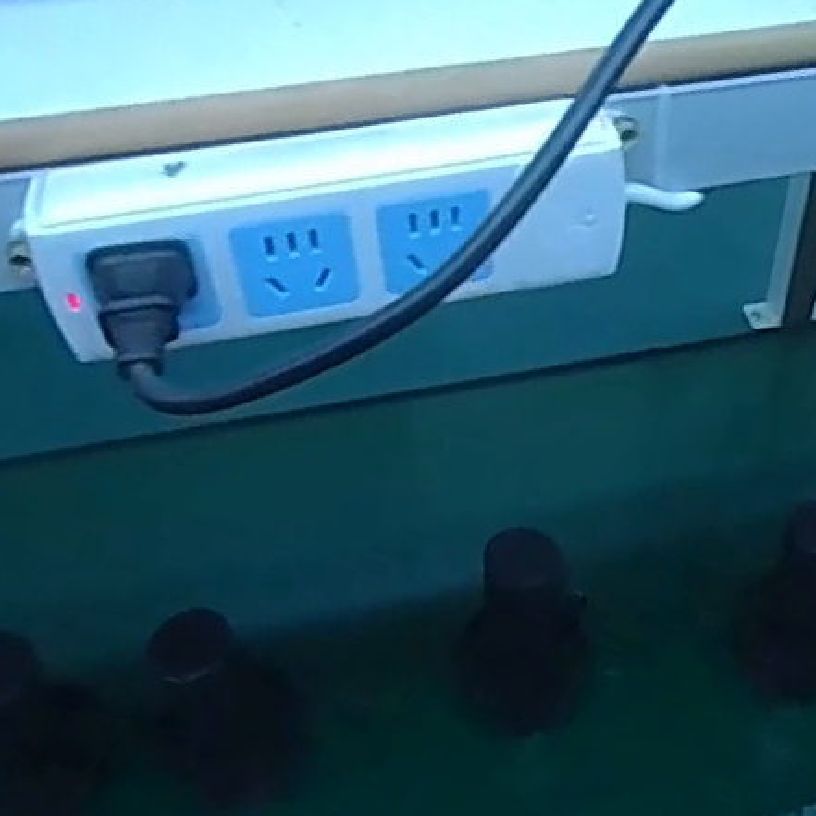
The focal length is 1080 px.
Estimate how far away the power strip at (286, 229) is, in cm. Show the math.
Endpoints: (30, 268), (626, 176)
Actual size ≈ 18.2 cm
Size in pixels = √((626 - 30)² + (268 - 176)²) = 603 px
Depth = focal length × actual size / size in pixels = 1080 × 18.2 / 603 = 32.6 cm
